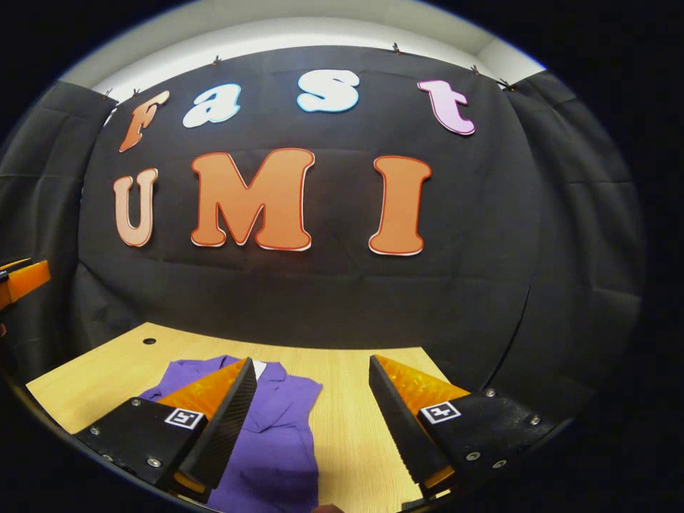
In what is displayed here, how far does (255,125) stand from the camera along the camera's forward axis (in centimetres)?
50.2

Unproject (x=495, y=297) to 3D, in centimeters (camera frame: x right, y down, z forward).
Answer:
(54.7, 15.2, 66.0)

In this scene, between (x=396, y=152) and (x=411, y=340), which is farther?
(x=411, y=340)

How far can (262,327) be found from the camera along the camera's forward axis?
0.679 metres

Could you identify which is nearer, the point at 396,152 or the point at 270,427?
the point at 270,427

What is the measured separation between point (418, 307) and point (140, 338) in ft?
3.138

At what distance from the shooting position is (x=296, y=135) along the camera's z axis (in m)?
0.516

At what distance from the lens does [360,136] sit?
525 millimetres

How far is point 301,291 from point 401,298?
0.986ft

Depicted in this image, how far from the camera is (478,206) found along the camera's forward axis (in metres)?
0.590

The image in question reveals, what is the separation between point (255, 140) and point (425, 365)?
90.4 centimetres

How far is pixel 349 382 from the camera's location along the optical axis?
1.738 ft

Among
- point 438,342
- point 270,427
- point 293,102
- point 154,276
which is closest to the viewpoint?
point 270,427

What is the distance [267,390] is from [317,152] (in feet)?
2.246

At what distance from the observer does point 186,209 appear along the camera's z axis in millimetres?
537

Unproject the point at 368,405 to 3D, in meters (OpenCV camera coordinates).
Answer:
(0.079, 0.394, 0.434)

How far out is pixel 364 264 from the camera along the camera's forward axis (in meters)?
0.621

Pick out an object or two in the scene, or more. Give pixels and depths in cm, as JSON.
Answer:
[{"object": "purple collared shirt", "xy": [273, 434], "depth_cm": 28.8}, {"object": "pale wooden table", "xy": [360, 420], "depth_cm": 37.2}]
